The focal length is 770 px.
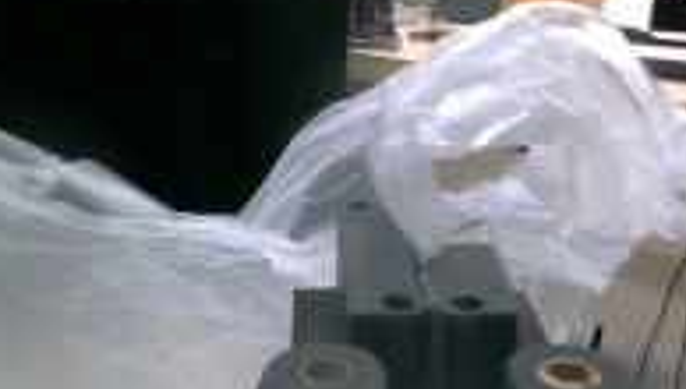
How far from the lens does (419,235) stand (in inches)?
4.39

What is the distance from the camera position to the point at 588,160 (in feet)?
0.483

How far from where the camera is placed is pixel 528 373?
0.073 meters

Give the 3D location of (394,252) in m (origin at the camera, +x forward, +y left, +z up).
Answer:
(0.102, -0.007, -0.008)

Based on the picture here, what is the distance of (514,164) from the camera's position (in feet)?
0.482

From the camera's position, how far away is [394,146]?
133 millimetres

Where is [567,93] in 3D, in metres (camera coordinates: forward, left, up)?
(0.148, -0.043, 0.019)

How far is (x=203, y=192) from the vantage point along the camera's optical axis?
5.944 feet

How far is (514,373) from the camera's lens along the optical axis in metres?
0.073

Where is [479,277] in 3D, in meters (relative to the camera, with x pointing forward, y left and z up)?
(0.092, -0.016, -0.010)

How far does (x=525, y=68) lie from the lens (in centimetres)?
15.0

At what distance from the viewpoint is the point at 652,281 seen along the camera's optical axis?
1501 millimetres
